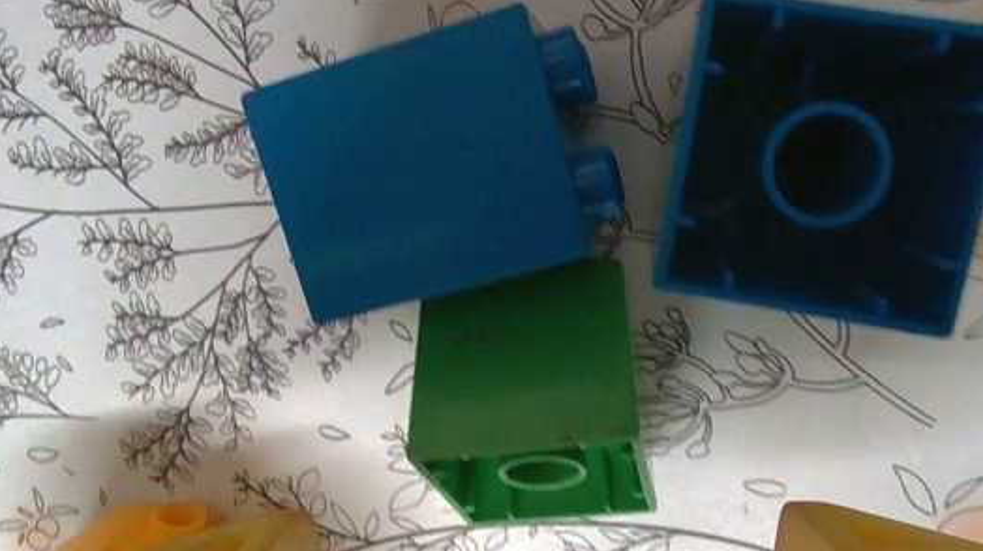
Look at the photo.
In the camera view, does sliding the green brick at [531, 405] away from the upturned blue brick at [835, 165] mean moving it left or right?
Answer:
Left.
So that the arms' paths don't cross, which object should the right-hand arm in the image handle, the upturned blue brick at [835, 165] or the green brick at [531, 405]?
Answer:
The upturned blue brick.
